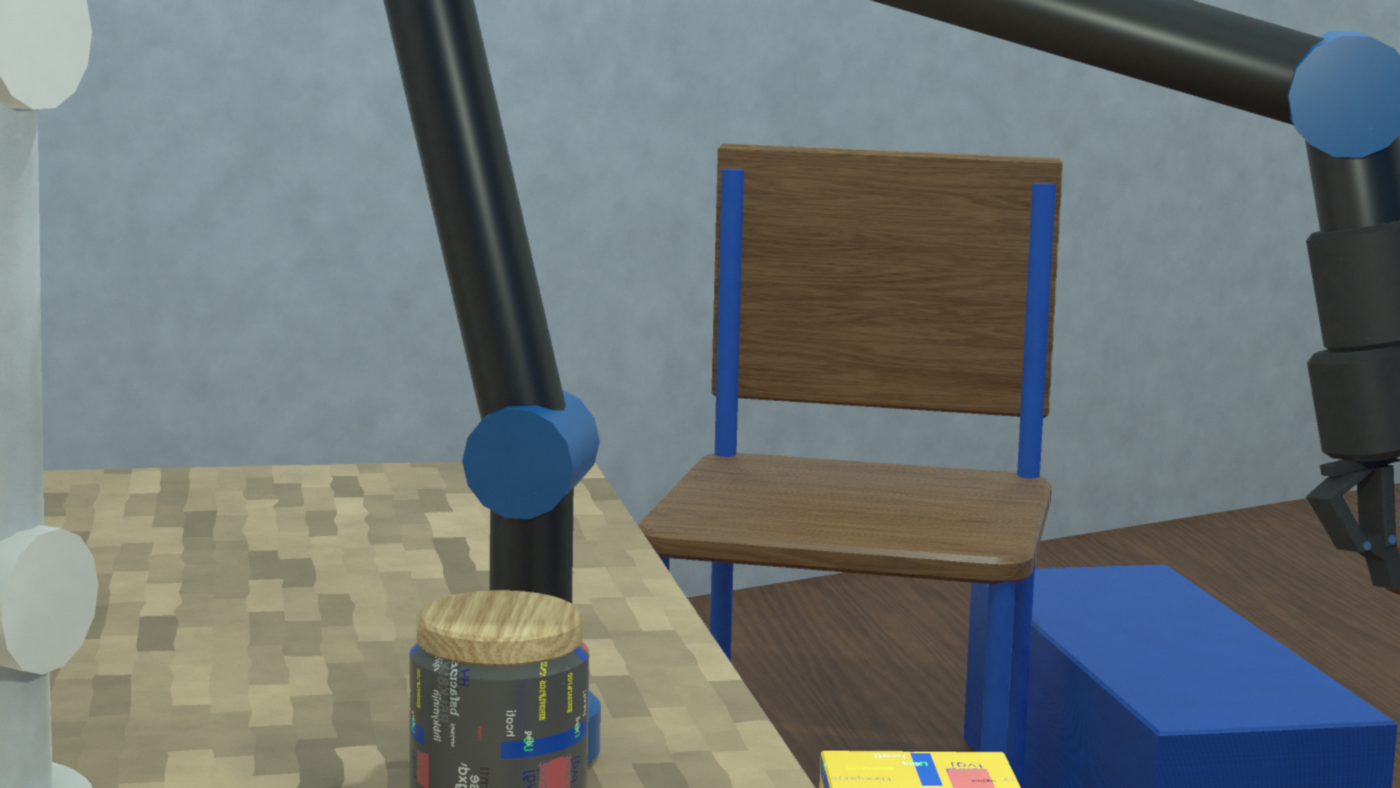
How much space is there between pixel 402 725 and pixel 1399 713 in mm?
2356

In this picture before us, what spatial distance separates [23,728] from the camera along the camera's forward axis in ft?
3.74

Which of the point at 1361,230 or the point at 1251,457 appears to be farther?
the point at 1251,457

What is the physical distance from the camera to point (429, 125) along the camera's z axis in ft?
4.09

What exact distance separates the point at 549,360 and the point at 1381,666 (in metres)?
2.63

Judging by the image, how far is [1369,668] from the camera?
11.762ft

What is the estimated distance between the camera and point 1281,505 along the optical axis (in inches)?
182.00

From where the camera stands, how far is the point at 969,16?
3.946ft

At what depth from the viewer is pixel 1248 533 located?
4.39 metres

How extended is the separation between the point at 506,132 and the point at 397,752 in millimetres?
2287

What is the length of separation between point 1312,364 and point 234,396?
2375 millimetres

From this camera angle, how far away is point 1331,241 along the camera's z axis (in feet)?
3.90

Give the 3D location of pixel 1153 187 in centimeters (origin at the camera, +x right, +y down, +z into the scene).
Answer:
(85.3, -38.8, 430.0)

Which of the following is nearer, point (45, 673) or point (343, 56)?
point (45, 673)

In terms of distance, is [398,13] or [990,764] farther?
[398,13]

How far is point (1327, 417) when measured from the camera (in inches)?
47.59

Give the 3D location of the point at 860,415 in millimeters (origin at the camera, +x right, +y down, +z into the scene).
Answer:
(282, 38, 4012)
